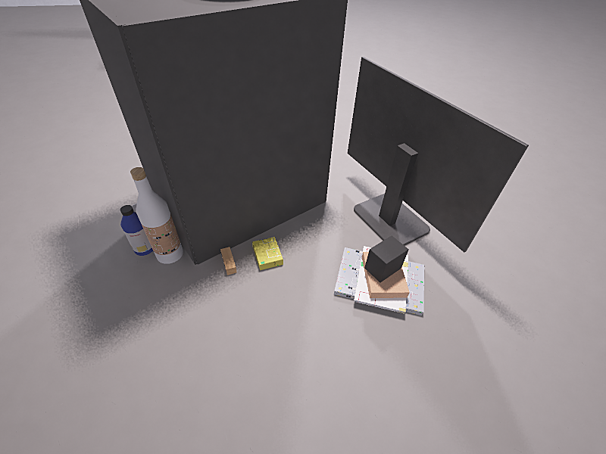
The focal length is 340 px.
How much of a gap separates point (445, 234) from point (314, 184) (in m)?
0.419

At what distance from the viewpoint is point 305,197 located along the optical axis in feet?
3.578

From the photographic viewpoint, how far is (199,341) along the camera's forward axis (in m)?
0.811

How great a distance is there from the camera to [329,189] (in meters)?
1.226

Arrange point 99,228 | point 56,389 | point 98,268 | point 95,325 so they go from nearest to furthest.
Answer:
point 56,389 < point 95,325 < point 98,268 < point 99,228

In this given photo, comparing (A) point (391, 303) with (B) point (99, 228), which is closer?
(A) point (391, 303)

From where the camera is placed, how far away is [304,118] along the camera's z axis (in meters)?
0.883

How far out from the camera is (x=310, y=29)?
29.00 inches

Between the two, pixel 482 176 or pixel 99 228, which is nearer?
pixel 482 176

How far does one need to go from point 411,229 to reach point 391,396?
0.524m

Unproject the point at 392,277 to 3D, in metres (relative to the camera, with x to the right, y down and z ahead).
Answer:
(0.237, 0.134, 0.896)

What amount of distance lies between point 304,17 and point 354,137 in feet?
1.554

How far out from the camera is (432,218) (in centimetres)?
94.9

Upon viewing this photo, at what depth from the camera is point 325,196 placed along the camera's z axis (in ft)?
3.793

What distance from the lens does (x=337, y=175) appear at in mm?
1285

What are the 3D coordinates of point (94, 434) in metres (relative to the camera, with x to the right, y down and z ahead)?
(-0.416, 0.414, 0.670)

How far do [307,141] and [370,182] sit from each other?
40.9 cm

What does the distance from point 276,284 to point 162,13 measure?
0.658 m

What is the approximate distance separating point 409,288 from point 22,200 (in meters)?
1.282

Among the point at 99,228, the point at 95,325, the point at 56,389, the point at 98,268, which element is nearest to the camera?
the point at 56,389

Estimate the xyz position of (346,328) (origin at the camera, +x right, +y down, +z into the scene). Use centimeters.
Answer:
(11.0, 25.6, 84.6)

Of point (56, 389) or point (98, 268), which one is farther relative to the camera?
point (98, 268)

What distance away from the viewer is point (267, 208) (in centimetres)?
101.0
